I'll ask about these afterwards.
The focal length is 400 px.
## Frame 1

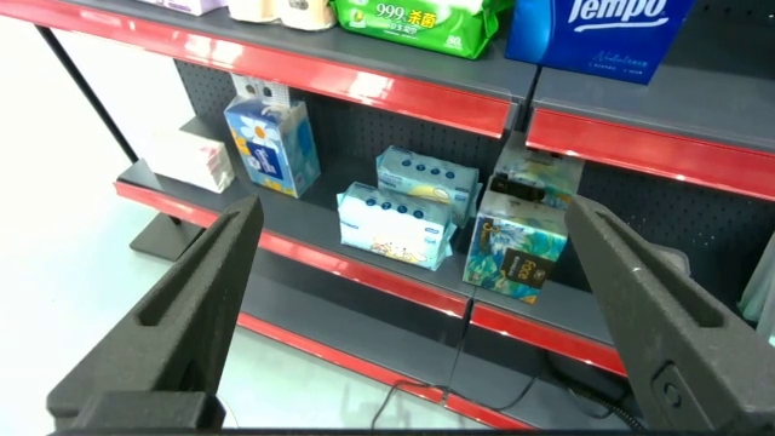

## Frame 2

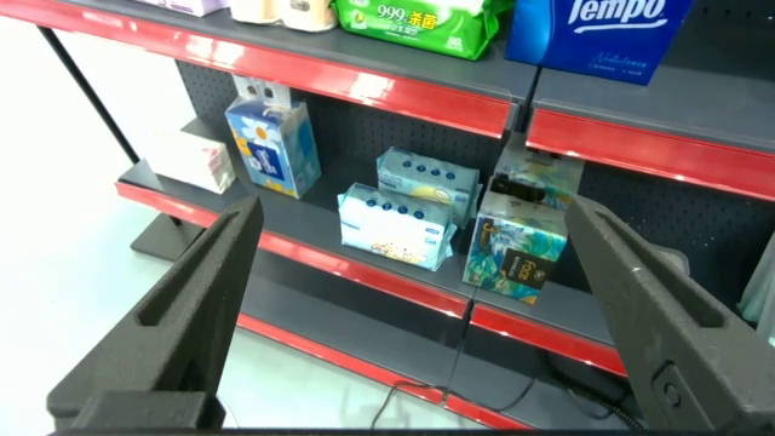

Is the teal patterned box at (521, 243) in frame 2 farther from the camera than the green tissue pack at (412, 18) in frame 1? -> Yep
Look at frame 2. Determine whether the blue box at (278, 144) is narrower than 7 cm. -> Nope
